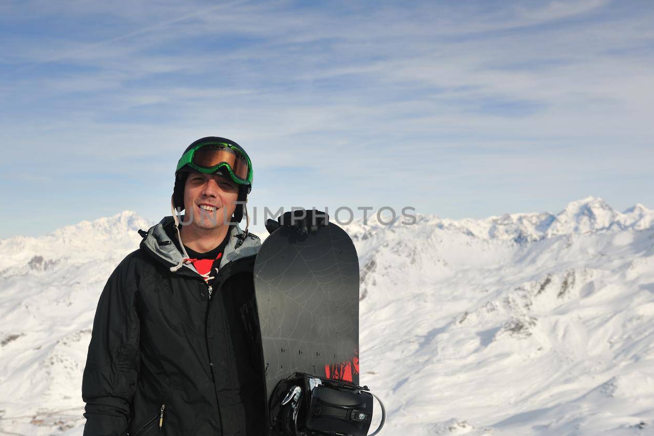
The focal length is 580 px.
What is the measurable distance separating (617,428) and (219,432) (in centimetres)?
3351

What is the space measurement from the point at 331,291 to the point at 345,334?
0.31 meters

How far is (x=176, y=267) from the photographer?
10.7 feet

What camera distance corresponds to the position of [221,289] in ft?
11.3

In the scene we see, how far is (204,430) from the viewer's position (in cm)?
318

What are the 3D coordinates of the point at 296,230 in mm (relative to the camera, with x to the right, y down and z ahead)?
(-215, 90, 3958)

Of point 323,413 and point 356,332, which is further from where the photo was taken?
point 356,332

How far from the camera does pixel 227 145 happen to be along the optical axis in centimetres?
369

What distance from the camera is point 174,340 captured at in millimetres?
3225

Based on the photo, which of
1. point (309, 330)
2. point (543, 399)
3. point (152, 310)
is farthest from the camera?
point (543, 399)

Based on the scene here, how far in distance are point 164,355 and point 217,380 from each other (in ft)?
1.08

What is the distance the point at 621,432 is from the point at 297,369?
31.4 metres

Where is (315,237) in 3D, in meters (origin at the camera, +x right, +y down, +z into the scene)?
(-0.08, 0.14, 4.10)

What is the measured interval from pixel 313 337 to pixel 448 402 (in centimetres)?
7182

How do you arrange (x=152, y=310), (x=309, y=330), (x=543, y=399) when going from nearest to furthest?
(x=152, y=310) → (x=309, y=330) → (x=543, y=399)

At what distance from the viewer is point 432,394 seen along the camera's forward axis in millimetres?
74026

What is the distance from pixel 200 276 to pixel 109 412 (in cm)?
89

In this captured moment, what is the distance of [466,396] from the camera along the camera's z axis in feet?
239

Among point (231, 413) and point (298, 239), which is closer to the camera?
point (231, 413)

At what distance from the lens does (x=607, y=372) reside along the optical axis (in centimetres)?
7403

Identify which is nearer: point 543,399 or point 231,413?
point 231,413

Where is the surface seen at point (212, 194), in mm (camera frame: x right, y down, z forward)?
(-727, -144, 3600)

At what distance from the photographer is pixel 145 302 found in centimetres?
323
